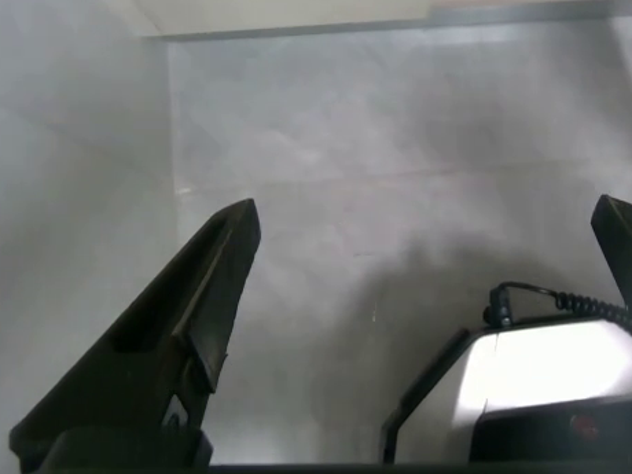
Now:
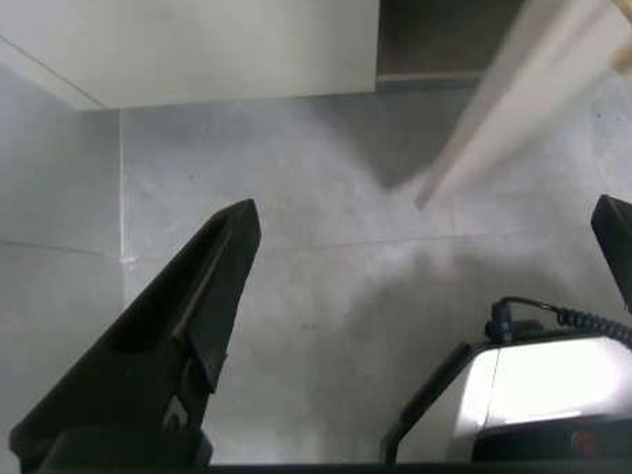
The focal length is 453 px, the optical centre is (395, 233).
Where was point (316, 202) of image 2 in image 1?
[365, 135]
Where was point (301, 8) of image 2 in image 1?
out of view
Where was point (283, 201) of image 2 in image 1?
[332, 134]
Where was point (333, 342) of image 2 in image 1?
[385, 270]
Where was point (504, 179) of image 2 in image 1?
[547, 112]
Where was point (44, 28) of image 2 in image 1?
out of view
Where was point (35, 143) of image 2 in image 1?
[106, 59]
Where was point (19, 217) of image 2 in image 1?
[97, 128]
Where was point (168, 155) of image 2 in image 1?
[218, 91]
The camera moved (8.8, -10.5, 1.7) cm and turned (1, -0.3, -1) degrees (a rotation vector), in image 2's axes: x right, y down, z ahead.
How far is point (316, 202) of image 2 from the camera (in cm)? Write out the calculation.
In image 1: (365, 135)
Lens distortion: small
Without the rotation = (365, 135) rotated by (-1, 0.3, 1) degrees = (369, 143)
Disparity in y = 143 − 202 = -59 px
Pixels from centre = 143 − 233 = -90 px
Depth = (focal length × move down − pixels from centre × move ahead) / disparity = (453 × (-10.5) − (-90) × 1.7) / (-59) = (-4756.5 − (-153)) / (-59) = -4603.5 / (-59) = 78.0 cm
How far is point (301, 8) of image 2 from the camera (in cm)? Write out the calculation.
In image 1: out of view, so can't triangulate
Depth by eye ≈ 46.7 cm
